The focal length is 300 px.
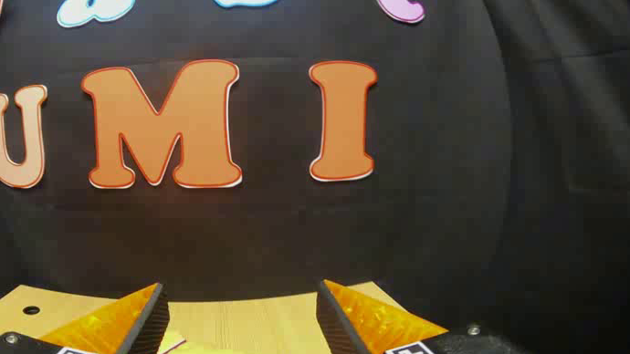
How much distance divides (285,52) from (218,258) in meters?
0.569

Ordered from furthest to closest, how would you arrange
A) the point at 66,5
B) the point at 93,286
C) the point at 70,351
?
the point at 93,286
the point at 66,5
the point at 70,351

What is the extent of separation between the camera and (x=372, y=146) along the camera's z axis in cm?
68.9

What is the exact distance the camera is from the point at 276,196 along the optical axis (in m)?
0.651

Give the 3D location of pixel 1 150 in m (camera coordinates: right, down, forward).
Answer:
(-0.799, -0.066, 0.422)

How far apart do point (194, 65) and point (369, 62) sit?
1.326 feet

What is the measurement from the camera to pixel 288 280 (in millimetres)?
727

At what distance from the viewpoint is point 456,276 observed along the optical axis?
838mm

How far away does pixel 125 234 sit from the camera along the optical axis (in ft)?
1.905

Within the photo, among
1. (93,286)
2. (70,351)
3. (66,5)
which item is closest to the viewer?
(70,351)

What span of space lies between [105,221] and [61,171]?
181 mm

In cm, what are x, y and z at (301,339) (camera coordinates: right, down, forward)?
(-0.2, 40.8, 55.8)

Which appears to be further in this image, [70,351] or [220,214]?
[220,214]

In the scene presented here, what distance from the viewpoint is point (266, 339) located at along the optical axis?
0.552m

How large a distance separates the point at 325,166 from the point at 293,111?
15.6 centimetres

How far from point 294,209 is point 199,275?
1.011ft

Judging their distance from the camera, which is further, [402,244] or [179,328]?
[402,244]

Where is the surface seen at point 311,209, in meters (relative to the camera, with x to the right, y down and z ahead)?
(-0.005, 0.086, 0.683)

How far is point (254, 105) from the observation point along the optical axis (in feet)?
1.938

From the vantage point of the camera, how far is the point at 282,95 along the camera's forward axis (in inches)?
23.78

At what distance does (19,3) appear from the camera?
1.101 feet

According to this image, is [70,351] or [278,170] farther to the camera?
[278,170]

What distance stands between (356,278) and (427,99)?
0.574m
